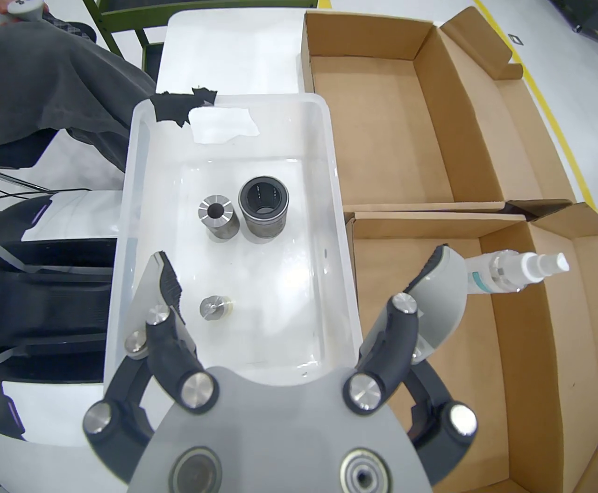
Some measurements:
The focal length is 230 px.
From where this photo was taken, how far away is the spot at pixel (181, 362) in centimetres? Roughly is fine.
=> 7 centimetres
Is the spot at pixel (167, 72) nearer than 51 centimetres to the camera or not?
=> Yep
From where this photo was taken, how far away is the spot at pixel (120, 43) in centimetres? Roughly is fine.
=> 108 centimetres
